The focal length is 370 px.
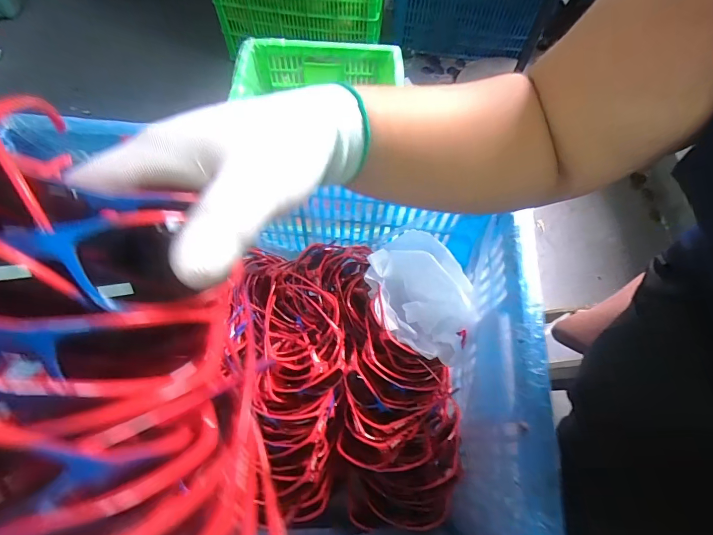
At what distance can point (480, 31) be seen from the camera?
1.690 meters

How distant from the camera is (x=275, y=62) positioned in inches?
46.58

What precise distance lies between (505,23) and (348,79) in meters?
0.910

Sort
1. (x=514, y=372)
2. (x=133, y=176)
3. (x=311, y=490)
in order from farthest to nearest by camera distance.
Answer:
(x=311, y=490) → (x=514, y=372) → (x=133, y=176)

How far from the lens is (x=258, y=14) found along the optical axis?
146.7 cm

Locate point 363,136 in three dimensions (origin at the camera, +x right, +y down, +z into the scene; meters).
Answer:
(0.004, -0.077, 0.219)

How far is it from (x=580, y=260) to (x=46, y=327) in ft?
4.746

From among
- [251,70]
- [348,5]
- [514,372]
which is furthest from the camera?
[348,5]

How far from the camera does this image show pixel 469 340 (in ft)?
1.779

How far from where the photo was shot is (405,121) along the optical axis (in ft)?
0.763

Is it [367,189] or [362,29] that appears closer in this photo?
[367,189]

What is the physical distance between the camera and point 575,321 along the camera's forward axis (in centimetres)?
55.8

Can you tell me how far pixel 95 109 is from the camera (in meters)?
2.006

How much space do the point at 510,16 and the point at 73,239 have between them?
1956 mm

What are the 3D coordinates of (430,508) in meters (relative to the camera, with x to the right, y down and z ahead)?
(0.099, 0.323, 0.502)

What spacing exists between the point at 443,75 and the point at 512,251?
1539 mm

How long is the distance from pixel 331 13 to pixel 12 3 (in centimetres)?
154.2

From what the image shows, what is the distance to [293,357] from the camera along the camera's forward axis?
1.850 ft

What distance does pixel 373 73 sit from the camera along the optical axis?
1.212 metres

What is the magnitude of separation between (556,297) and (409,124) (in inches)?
51.12

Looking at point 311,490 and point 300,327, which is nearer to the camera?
point 311,490

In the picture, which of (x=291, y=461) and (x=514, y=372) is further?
(x=291, y=461)

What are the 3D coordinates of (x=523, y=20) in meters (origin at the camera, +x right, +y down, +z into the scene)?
(0.695, -1.028, 1.560)
